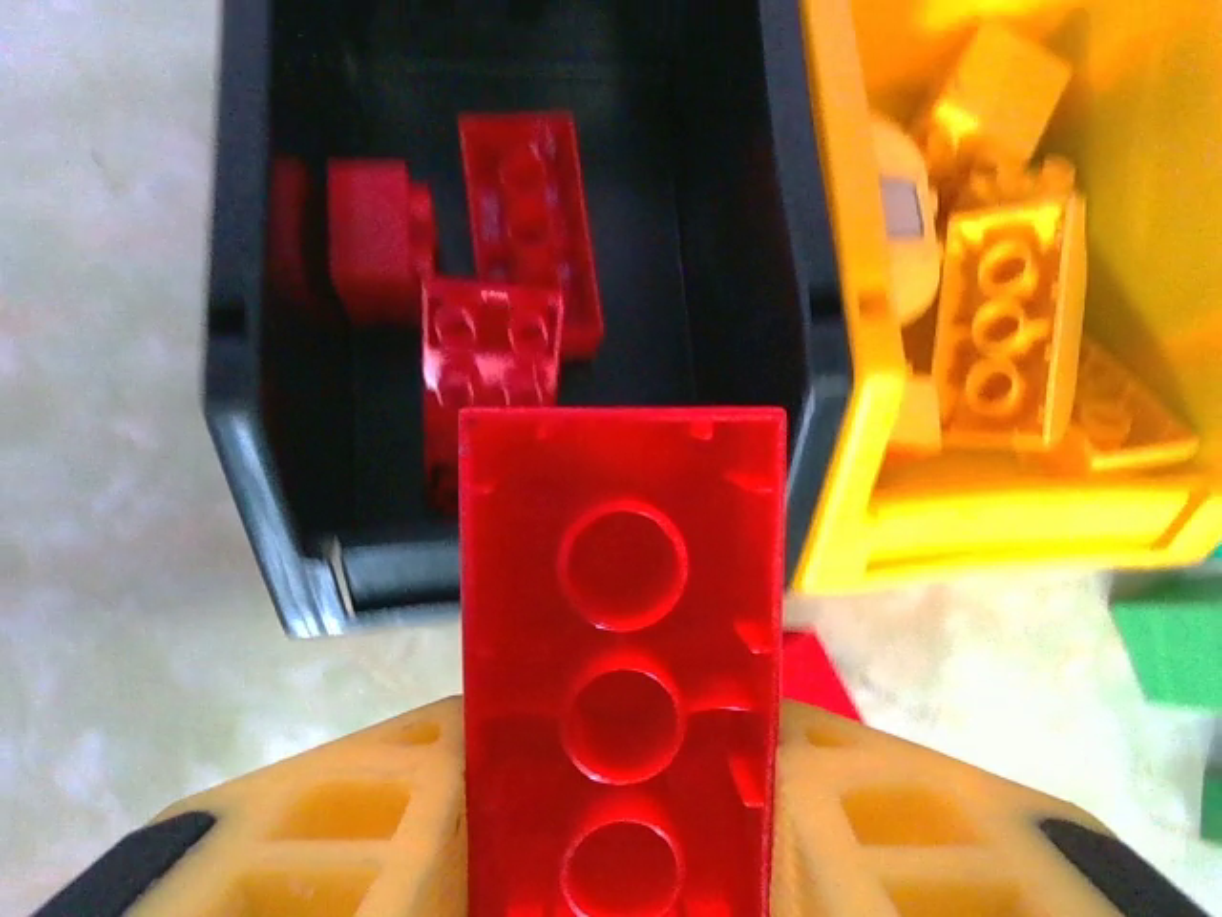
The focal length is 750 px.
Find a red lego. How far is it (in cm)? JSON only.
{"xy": [621, 526], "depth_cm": 6.7}
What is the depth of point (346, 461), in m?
0.194
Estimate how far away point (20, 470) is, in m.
0.194
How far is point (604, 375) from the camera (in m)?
0.220
